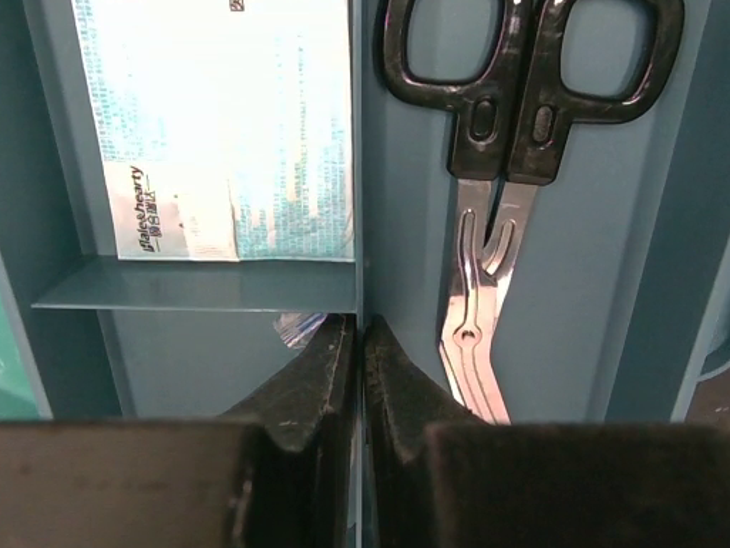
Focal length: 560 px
farther from camera (point (473, 386) vs point (346, 279)): point (473, 386)
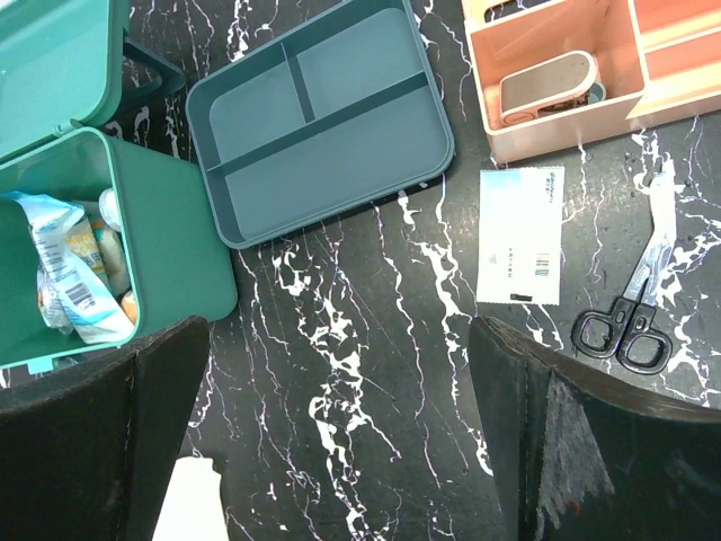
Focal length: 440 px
farther from camera (point (284, 298) vs point (139, 488)): point (284, 298)
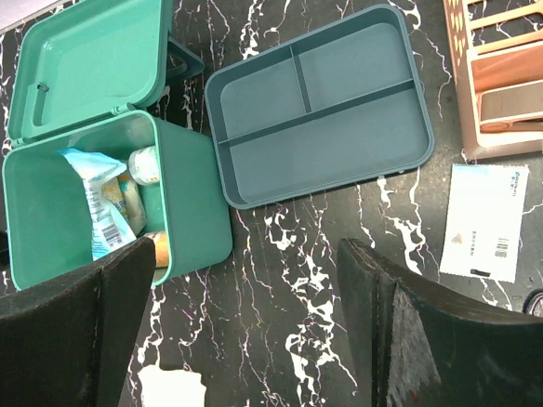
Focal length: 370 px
farther from camera (point (180, 270) vs point (233, 187)): point (233, 187)
